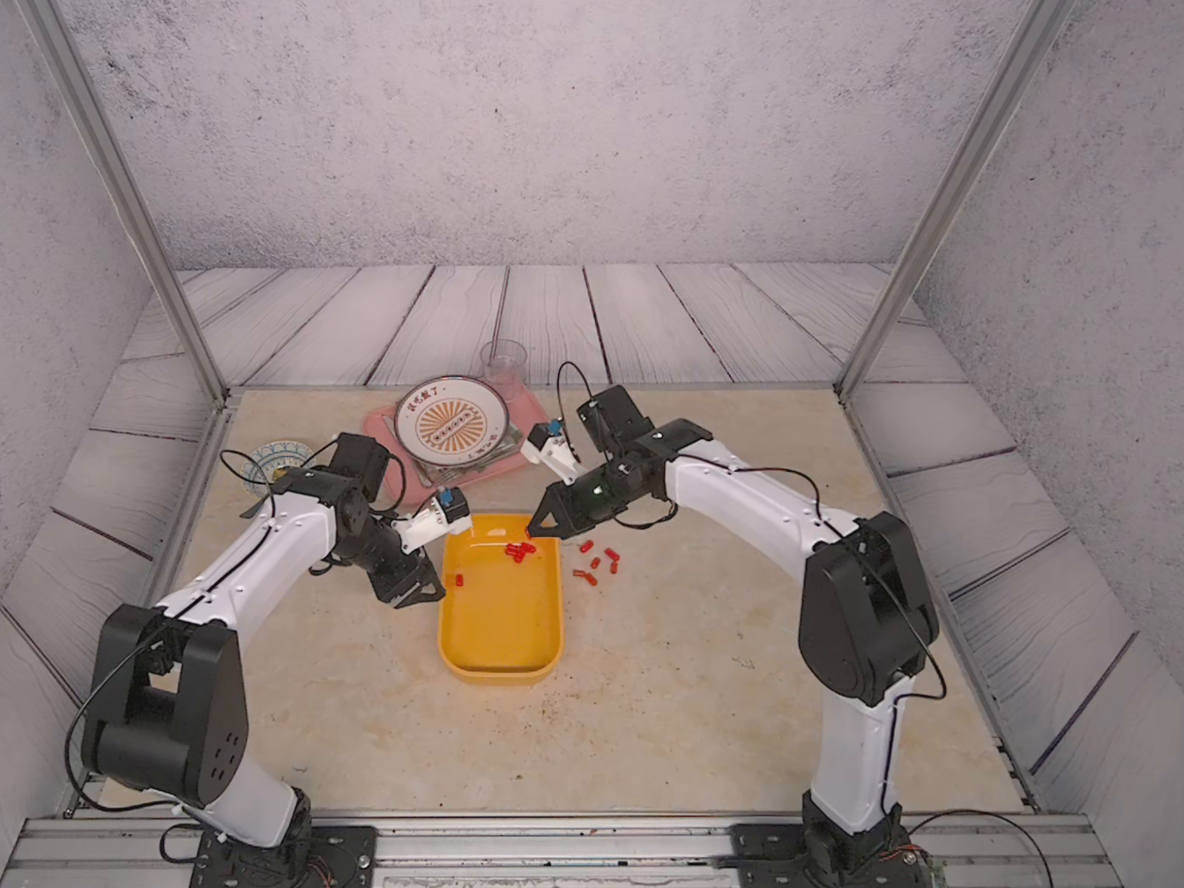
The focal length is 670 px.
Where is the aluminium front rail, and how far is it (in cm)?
(971, 857), 75.9 cm
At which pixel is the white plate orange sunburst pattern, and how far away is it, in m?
(453, 421), 1.163 m
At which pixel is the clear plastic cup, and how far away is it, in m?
(503, 361), 1.221 m
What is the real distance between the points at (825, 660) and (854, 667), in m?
0.027
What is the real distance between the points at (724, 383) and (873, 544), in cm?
75.9
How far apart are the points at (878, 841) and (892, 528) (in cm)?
34.3
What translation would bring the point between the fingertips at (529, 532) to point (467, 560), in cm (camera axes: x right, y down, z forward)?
-8.7, 5.9, 12.0
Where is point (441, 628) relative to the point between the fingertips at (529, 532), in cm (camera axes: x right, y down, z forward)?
-11.6, 12.3, -1.4
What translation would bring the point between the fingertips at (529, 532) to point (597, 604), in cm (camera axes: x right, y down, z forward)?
10.2, 11.6, 8.0
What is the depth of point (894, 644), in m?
0.518
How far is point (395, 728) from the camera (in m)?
0.848
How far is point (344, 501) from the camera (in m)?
0.644
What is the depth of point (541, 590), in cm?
95.9
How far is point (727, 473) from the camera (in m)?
0.621
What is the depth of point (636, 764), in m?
0.822
